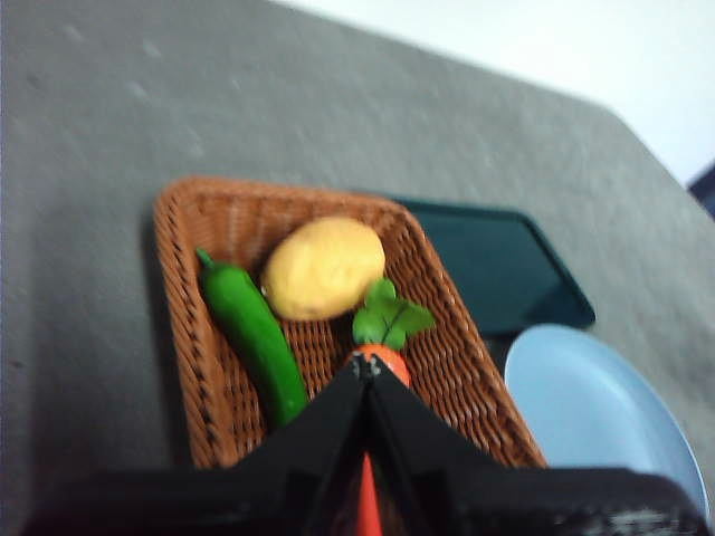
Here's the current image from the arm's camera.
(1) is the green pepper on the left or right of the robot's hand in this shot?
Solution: Left.
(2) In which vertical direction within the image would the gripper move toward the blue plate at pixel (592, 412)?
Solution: Down.
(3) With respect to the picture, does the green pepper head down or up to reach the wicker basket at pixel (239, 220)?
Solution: Up.
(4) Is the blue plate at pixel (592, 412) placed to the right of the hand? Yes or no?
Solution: Yes.
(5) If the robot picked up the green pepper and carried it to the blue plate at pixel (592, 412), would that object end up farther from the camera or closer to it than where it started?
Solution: Farther.
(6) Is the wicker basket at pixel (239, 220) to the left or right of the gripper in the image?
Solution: Left.
